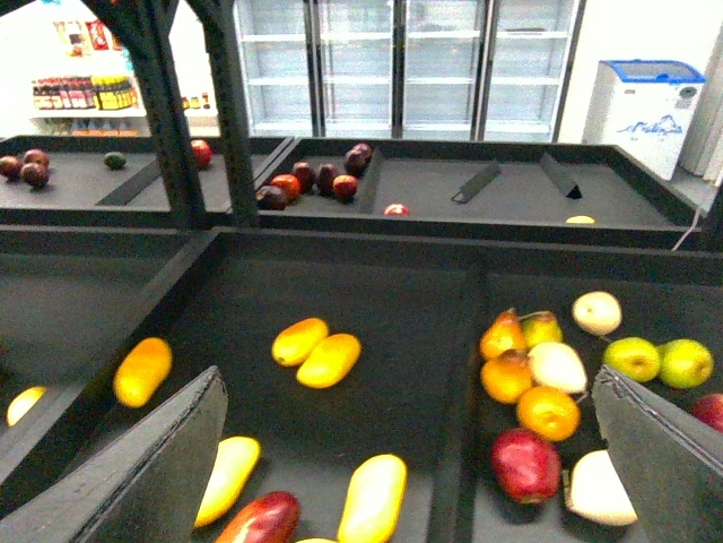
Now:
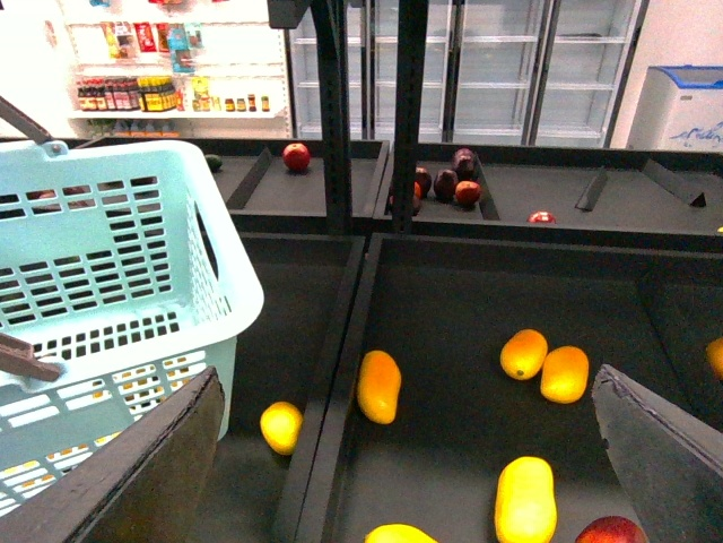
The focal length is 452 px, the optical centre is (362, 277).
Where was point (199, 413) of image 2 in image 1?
on the gripper
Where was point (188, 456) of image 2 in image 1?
on the gripper
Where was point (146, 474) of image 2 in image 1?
on the gripper
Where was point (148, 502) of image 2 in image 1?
on the gripper
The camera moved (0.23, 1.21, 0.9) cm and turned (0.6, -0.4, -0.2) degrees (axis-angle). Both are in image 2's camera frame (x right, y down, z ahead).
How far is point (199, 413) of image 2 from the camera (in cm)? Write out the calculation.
Same point in image 1: it moves with the camera, so can't triangulate
Depth by eye ≈ 8.9 cm
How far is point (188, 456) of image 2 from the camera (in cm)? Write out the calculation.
Same point in image 1: it moves with the camera, so can't triangulate
Depth by eye ≈ 8.5 cm
